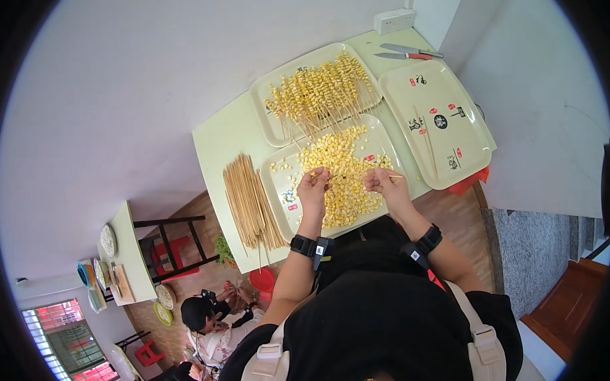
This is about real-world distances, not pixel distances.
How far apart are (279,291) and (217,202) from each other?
0.416 meters

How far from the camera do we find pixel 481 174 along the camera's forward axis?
75.7cm

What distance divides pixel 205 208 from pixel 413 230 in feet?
5.028

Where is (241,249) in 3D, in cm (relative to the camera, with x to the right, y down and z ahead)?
(-21.0, 19.4, 63.6)

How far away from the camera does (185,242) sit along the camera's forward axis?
1.584 meters

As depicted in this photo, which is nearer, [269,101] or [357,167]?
[357,167]

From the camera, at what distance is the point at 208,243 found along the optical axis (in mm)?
1480

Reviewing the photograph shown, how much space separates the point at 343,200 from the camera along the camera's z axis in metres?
0.547

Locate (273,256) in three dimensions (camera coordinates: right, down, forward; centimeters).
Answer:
(-9.7, 20.6, 61.2)

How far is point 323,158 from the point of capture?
566 mm

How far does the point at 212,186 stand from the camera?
674 mm

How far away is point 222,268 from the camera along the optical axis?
1440 mm

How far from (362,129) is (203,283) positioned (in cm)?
174.0

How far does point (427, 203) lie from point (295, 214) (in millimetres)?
949

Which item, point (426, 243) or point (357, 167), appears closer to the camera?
point (426, 243)

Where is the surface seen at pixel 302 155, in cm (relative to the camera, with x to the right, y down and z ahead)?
(-0.7, -10.2, 59.0)

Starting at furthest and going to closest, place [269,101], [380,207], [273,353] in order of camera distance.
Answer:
1. [269,101]
2. [380,207]
3. [273,353]

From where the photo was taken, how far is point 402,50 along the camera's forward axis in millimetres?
517

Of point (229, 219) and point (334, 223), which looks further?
point (229, 219)

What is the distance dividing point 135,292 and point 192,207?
2.677 feet

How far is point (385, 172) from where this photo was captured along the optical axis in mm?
389

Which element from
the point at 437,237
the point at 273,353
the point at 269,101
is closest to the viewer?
the point at 273,353

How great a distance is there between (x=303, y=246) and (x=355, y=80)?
1.633 feet
